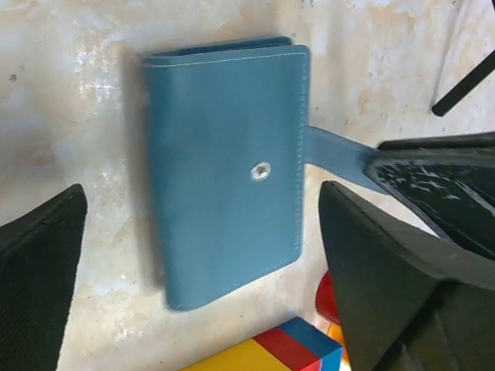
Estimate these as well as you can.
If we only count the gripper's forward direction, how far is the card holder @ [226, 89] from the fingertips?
About 4.2 cm along the axis.
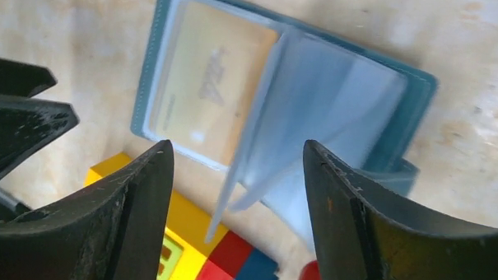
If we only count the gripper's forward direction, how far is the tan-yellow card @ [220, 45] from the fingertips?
About 6.9 cm along the axis.
